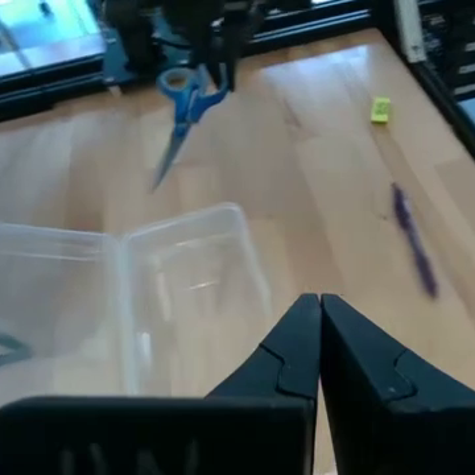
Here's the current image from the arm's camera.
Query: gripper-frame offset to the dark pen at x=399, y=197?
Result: right by 0.12 m, down by 0.06 m, forward by 0.36 m
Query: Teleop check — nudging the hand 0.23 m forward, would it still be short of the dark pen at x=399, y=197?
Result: yes
